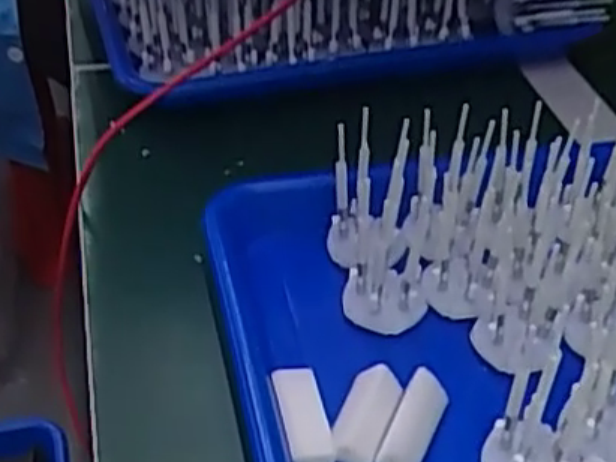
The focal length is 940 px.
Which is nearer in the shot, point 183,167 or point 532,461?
point 532,461

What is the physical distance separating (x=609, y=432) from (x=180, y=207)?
0.856 ft

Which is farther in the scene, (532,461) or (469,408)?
(469,408)

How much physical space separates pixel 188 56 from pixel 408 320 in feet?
0.796

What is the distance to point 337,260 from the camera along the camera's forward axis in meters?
0.482

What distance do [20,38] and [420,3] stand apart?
65.7 centimetres

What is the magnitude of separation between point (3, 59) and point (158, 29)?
0.654 metres

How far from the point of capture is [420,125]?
1.483 ft

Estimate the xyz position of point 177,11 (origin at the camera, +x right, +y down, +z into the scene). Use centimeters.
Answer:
(-7.8, -13.1, 56.8)

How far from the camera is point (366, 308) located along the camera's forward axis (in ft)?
1.425

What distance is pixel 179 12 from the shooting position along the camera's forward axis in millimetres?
569

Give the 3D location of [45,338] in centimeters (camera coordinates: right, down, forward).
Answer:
(-35.8, 14.6, 128.6)

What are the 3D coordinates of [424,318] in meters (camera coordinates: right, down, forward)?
(0.055, 0.041, 0.442)

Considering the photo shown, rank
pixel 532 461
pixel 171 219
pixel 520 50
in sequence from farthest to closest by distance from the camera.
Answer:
pixel 520 50
pixel 171 219
pixel 532 461

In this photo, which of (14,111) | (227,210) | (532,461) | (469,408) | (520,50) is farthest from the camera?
(14,111)

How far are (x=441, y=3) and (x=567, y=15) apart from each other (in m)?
0.087

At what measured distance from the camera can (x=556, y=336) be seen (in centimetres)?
41.0

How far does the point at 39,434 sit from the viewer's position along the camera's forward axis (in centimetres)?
77.8

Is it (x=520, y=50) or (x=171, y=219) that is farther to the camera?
(x=520, y=50)

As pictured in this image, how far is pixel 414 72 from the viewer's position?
0.607m

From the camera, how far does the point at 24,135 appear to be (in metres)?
1.268

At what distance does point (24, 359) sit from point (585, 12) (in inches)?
36.81

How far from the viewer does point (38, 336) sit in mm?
1293
